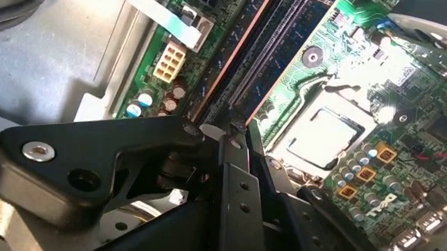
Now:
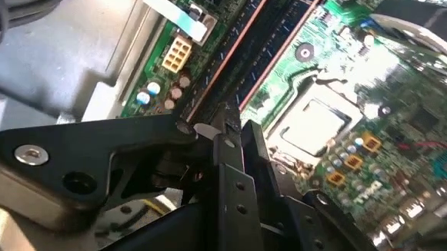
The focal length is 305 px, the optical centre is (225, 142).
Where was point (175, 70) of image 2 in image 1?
[168, 79]
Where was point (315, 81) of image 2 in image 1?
[324, 88]
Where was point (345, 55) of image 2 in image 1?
[358, 59]
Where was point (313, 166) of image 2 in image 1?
[322, 179]
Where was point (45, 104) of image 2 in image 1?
[30, 116]
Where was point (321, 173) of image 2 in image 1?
[331, 186]
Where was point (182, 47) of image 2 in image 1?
[175, 54]
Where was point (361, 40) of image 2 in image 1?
[377, 42]
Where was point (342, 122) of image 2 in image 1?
[354, 132]
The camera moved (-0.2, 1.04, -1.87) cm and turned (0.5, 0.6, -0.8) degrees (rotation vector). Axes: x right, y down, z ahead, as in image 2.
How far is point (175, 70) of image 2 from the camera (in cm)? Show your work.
Same point in image 1: (168, 79)
Lens distortion: small
With the camera's turn undone = (168, 79) rotated by (-0.5, -0.6, 0.8) degrees = (166, 81)
Shift in y = 81 − 70 = 11 px
Pixels from centre = 81 − 142 = -61 px
Depth = (focal length × move down − pixels from centre × move ahead) ÷ shift = (305 × 1.04 − (-61) × (-1.87)) ÷ 11 = (317.2 − 114.07) ÷ 11 = 203.13 ÷ 11 = 18.5 cm
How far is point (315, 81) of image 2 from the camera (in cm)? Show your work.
Same point in image 1: (324, 88)
Lens distortion: small
With the camera's turn undone = (324, 88) rotated by (-0.5, -0.6, 0.8) degrees = (321, 92)
Shift in y = 92 − 81 = 11 px
Pixels from centre = 92 − 142 = -50 px
Depth = (focal length × move down − pixels from centre × move ahead) ÷ shift = (305 × 1.04 − (-50) × (-1.87)) ÷ 11 = (317.2 − 93.5) ÷ 11 = 223.7 ÷ 11 = 20.3 cm
